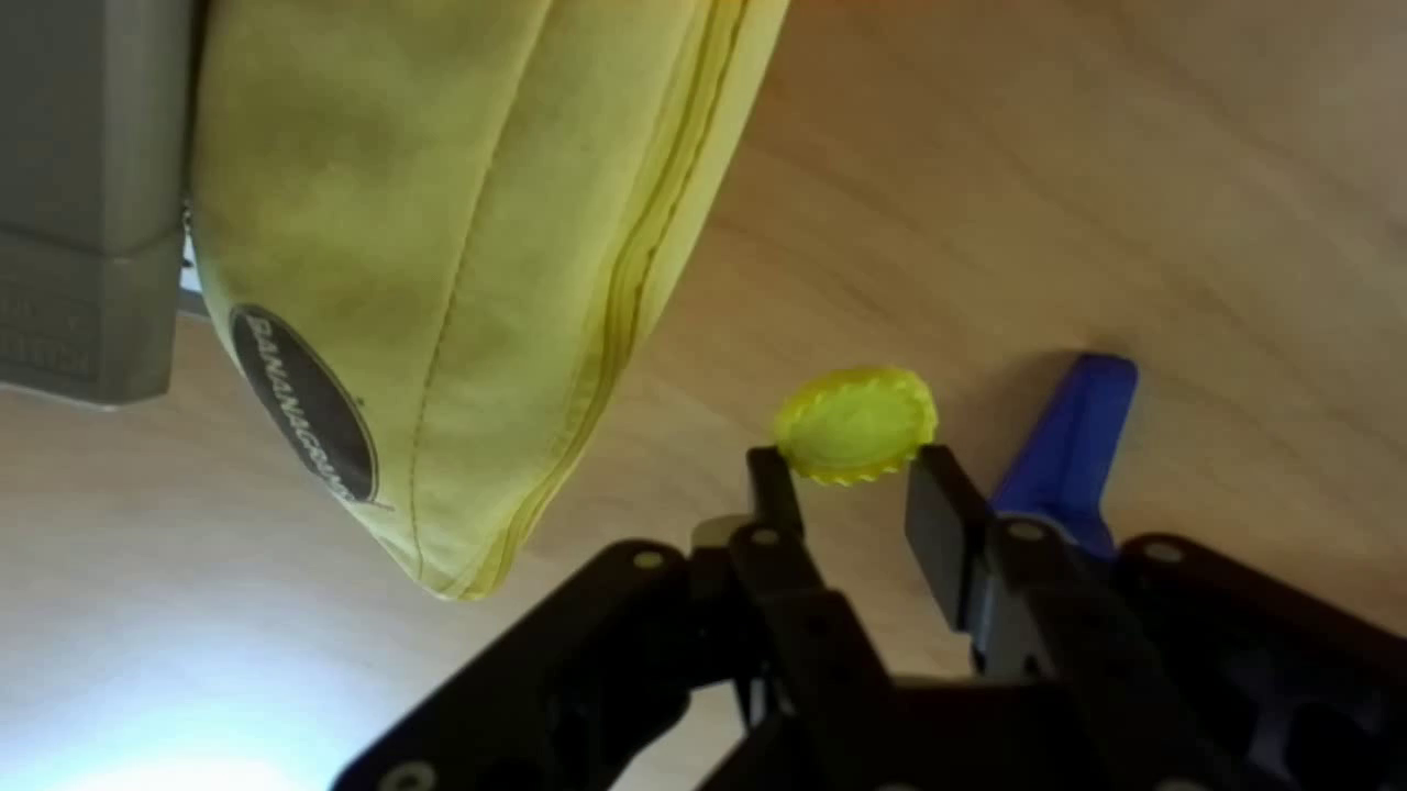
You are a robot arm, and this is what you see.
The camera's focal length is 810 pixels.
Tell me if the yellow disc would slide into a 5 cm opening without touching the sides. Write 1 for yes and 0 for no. 1
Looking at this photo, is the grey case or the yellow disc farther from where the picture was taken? Looks like the yellow disc.
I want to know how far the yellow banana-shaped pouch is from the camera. Looks like 13.9 cm.
